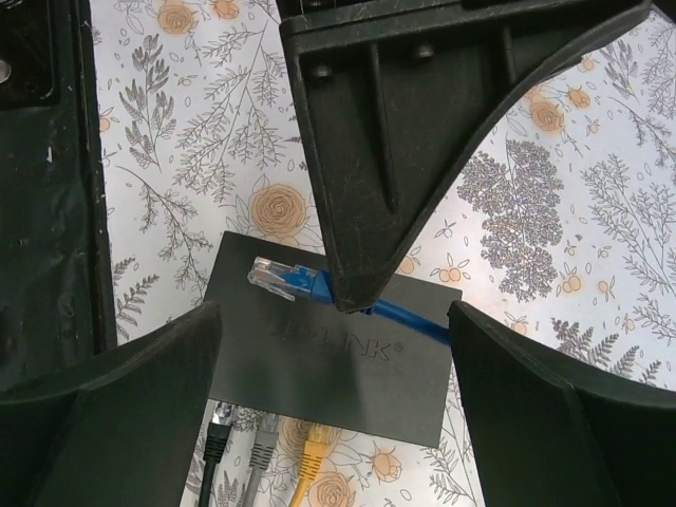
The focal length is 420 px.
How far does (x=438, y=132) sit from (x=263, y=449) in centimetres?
20.3

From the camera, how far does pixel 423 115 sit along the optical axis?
4.91 inches

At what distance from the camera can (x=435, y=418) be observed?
0.821 feet

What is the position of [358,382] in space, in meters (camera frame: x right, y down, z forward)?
(0.012, 0.075, 0.249)

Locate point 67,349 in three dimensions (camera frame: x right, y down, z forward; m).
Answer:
(-0.170, 0.057, 0.257)

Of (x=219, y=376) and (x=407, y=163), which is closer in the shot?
(x=407, y=163)

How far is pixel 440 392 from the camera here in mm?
254

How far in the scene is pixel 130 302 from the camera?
26.5cm

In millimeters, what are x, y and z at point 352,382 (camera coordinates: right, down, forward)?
(8, 75, 249)

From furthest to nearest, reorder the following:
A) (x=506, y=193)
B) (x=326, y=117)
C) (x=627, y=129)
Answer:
(x=627, y=129) → (x=506, y=193) → (x=326, y=117)

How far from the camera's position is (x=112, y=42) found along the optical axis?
1.004 feet

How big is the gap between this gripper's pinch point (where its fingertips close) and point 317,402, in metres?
0.115

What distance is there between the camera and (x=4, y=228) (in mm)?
267

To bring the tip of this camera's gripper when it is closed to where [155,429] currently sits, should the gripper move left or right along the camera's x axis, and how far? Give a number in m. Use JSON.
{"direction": "left", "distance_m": 0.041}

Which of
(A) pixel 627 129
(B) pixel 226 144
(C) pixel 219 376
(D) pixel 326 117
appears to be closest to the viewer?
(D) pixel 326 117

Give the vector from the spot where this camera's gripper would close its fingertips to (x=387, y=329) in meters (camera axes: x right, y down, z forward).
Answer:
(0.032, 0.025, 0.110)

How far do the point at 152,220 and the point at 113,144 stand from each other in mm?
63

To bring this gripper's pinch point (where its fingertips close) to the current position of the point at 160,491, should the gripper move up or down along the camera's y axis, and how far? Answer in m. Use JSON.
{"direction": "down", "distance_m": 0.037}

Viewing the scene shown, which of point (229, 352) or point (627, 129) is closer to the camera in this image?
point (229, 352)

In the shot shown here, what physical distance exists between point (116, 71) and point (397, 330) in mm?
273

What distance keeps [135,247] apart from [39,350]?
0.084 metres

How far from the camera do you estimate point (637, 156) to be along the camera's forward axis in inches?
13.70

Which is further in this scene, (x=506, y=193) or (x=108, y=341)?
(x=506, y=193)

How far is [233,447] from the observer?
10.02 inches

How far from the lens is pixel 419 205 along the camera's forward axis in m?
0.131

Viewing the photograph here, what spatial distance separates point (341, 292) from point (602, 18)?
0.358ft

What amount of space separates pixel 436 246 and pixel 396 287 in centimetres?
5.8
